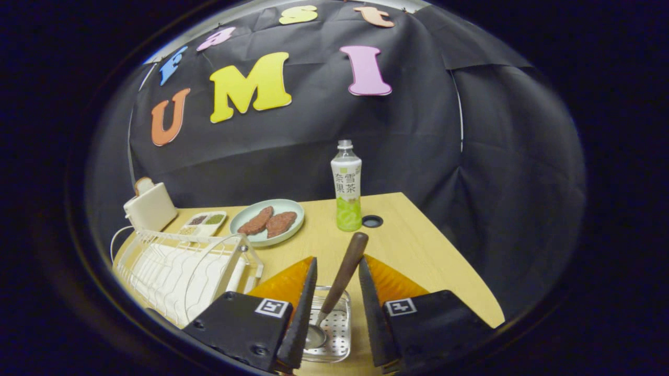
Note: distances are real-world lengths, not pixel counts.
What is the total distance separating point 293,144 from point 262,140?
120 millimetres

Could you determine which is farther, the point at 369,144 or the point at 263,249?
the point at 369,144

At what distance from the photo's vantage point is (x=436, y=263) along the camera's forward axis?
0.787 ft

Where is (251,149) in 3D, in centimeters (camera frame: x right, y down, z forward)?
(-32.2, -18.2, 53.6)

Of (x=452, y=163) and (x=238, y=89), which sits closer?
(x=238, y=89)

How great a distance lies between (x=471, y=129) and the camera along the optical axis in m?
0.486

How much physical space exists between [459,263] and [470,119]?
0.654m

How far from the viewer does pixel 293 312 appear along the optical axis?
6.4 centimetres

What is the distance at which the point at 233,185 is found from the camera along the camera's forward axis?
1.902 ft

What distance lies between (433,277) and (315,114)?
0.605 meters

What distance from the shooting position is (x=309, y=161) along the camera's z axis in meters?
0.580

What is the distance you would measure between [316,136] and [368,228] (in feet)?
1.279

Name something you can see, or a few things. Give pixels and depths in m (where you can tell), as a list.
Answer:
- wooden table [418,250]: 0.281 m
- pale green plate [263,241]: 0.304 m
- drink bottle [346,188]: 0.322 m
- spoon [337,287]
- toaster [150,206]
- clear basket [334,334]

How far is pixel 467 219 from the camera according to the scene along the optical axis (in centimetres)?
57.8

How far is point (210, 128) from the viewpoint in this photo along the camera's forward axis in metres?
0.469

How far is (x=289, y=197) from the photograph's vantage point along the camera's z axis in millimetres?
626

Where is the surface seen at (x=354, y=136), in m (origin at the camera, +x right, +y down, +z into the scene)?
(0.052, -0.227, 0.558)

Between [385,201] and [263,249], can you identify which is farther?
[385,201]
